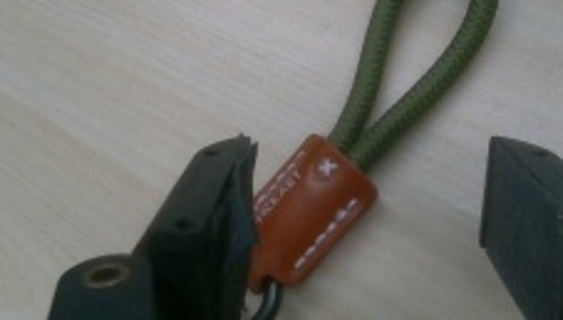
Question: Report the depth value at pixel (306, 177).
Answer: Roughly 138 millimeters from the viewpoint.

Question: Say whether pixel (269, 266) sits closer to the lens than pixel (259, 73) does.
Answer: yes

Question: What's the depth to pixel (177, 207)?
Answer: It's roughly 77 millimeters from the lens.

